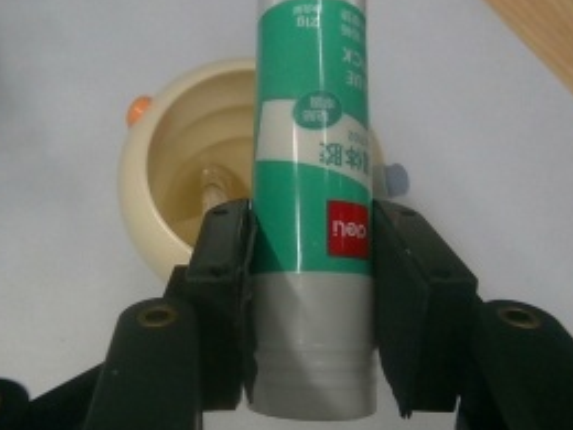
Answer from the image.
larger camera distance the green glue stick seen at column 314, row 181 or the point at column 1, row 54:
The point at column 1, row 54.
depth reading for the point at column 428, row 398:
8cm.
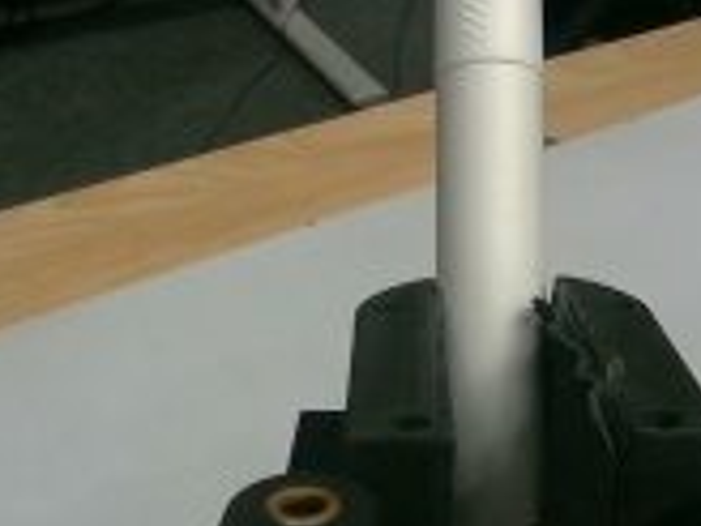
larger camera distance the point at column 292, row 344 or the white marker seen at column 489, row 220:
The point at column 292, row 344.
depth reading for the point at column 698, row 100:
51cm.
